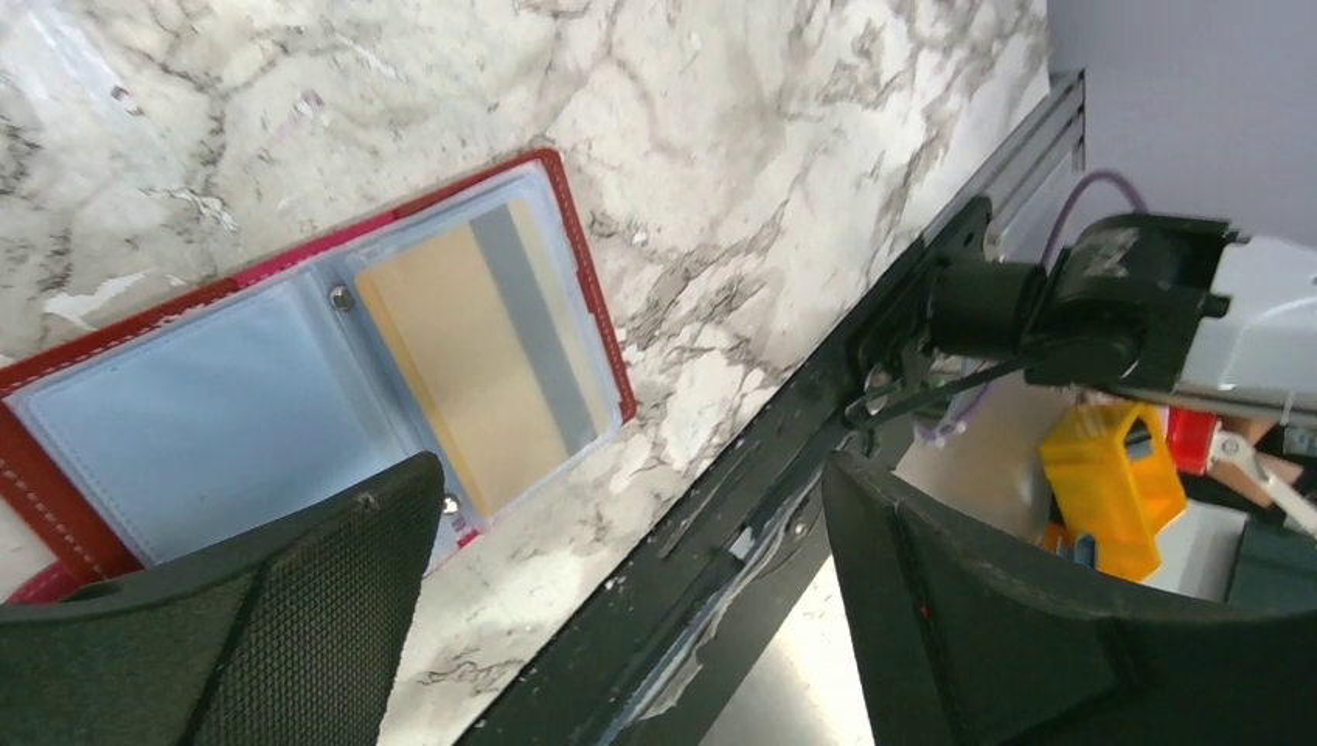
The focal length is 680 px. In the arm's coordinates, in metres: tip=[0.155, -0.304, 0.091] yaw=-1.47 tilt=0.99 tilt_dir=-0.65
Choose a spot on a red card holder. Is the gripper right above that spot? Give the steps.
Red card holder: at (42, 496)
Going straight down, the gripper lands at: (464, 408)
Gap right in the picture ≈ -0.092 m
Gap up in the picture ≈ -0.004 m
Picture right, in the arm's axes = (cos(yaw), sin(yaw)) = (cos(-1.47), sin(-1.47)) = (0.101, -0.995)
Picture up, in the arm's axes = (-sin(yaw), cos(yaw)) = (0.995, 0.101)
Move = gap right * picture right + gap up * picture up = -0.092 * (0.101, -0.995) + (-0.004) * (0.995, 0.101) = (-0.013, 0.091) m
Target = tip + move = (0.155, -0.304) + (-0.013, 0.091) = (0.142, -0.213) m
Distance to move = sqrt((-0.013)^2 + 0.091^2) = 0.092 m
Lined up (within 0.02 m)? 0.092 >= 0.02, so no
